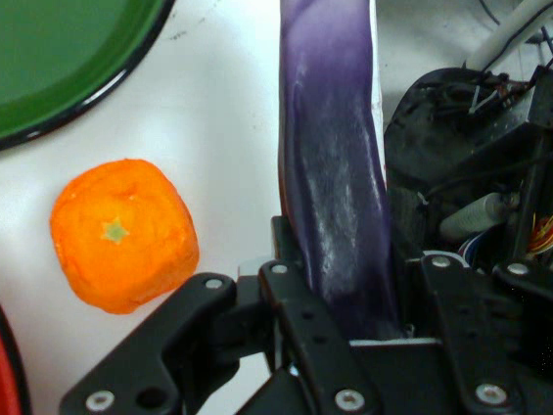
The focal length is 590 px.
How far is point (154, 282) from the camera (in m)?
0.231
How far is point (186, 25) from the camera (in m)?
0.306
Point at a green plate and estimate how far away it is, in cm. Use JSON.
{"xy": [35, 53], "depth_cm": 28.9}
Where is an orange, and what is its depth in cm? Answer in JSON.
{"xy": [123, 234], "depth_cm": 22.5}
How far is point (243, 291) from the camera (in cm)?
15.0
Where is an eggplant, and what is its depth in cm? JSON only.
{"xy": [334, 169], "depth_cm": 17.1}
